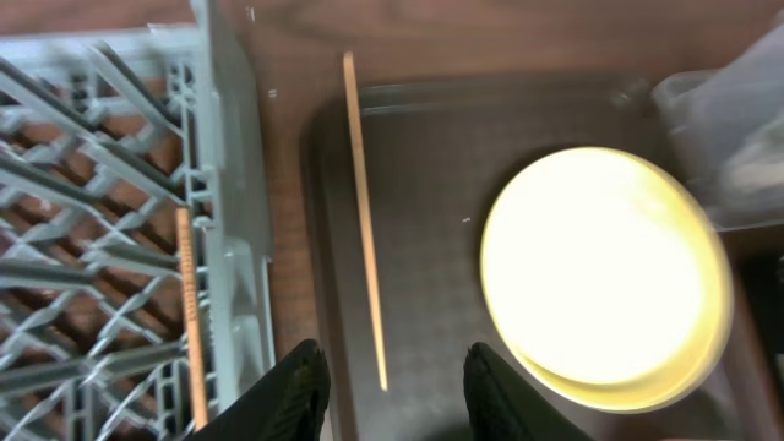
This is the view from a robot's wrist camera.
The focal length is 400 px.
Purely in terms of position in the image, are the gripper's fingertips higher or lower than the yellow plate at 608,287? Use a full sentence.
In the image, the gripper's fingertips appear lower than the yellow plate at 608,287.
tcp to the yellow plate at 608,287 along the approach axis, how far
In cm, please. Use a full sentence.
In the gripper's forward direction, the gap from the tips to the yellow plate at 608,287 measures 17.3 cm.
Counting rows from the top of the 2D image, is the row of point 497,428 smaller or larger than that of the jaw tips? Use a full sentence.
The row number is larger for point 497,428.
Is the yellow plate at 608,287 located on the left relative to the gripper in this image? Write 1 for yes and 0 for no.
0
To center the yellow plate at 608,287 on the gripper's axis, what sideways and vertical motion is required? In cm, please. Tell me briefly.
Go 15.9 cm right and 10.2 cm down.
